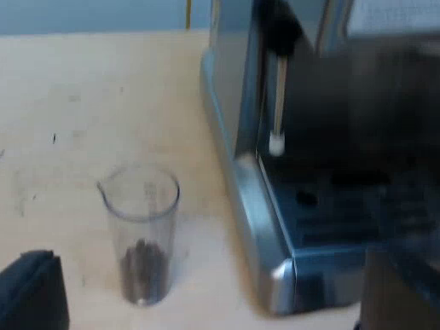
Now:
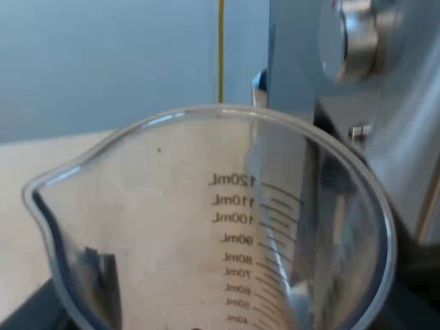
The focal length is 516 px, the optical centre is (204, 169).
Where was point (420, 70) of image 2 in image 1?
out of view
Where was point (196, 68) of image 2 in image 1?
out of view
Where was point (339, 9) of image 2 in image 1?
out of view
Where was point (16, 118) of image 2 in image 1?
out of view
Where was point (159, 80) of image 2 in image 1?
[126, 7]
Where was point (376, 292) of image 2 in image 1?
on the gripper
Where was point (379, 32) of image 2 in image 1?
out of view
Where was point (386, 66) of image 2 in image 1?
out of view
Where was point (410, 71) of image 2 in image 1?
out of view
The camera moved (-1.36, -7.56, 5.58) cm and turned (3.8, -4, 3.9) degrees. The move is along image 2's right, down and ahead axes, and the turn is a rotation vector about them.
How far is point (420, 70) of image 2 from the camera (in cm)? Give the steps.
In image 1: out of view, so can't triangulate
Estimated depth ≈ 19.7 cm
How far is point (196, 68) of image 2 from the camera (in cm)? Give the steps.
In image 1: out of view, so can't triangulate
Estimated depth ≈ 108.2 cm
